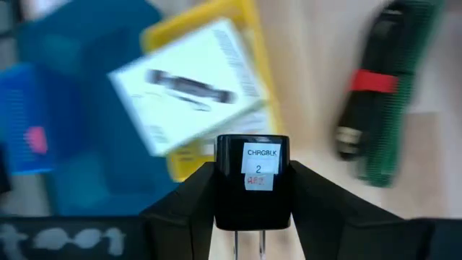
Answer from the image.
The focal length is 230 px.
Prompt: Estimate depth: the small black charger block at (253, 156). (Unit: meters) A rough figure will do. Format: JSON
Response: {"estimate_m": 0.09}

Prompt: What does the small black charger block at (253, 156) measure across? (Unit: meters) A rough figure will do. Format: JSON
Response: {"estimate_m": 0.03}

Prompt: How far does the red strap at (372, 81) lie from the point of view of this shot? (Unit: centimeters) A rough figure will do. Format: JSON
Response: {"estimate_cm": 18}

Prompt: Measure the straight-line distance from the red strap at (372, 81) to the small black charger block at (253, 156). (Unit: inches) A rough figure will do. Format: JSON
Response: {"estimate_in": 6}

